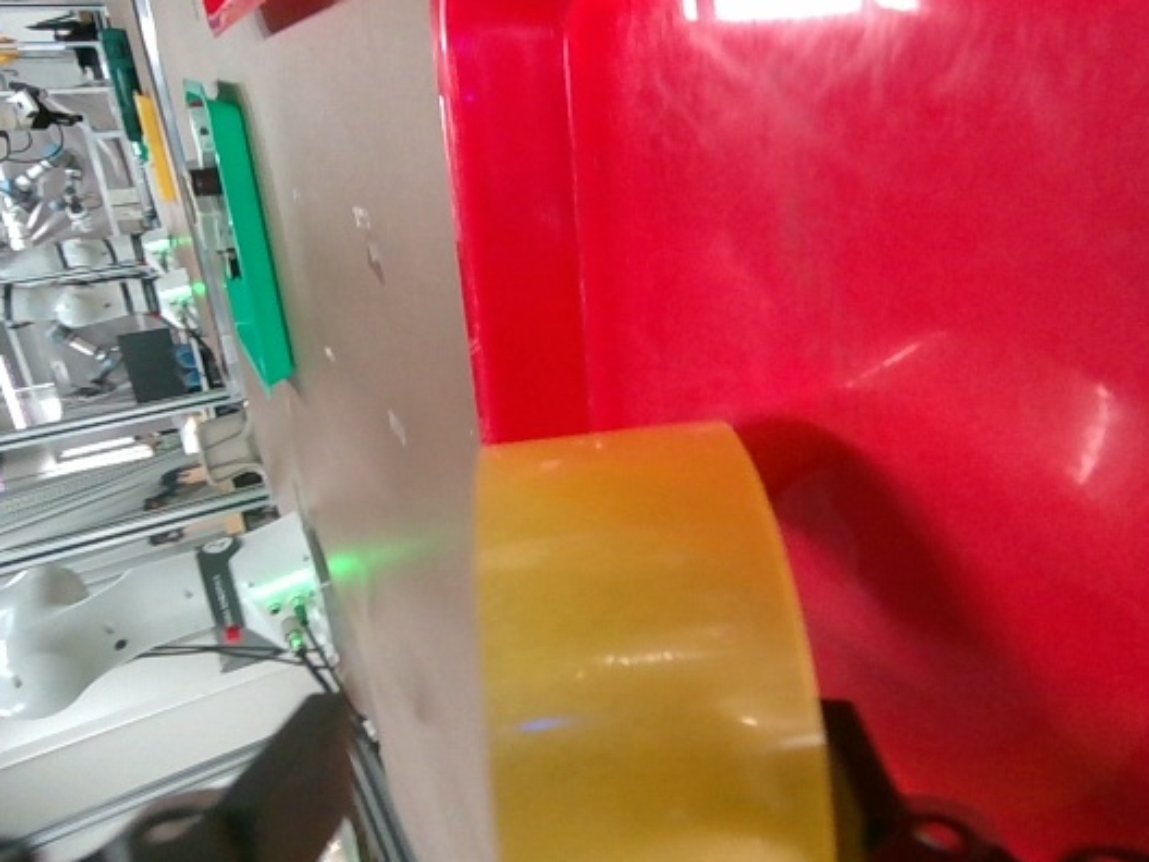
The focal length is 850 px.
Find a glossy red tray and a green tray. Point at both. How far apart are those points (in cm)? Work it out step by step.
Glossy red tray: pixel (934, 190), depth ≈ 13.5 cm
Green tray: pixel (253, 288), depth ≈ 89.0 cm
Difference in the image plane ≈ 47.1 cm
Depth difference = 89.0 - 13.5 = 75.5 cm
Straight-line distance = √(difference in the image plane² + depth difference²) = √(47.1² + 75.5²) = 89.0 cm
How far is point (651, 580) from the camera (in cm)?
13.4
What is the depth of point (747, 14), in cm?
16.2
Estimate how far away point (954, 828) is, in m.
0.107
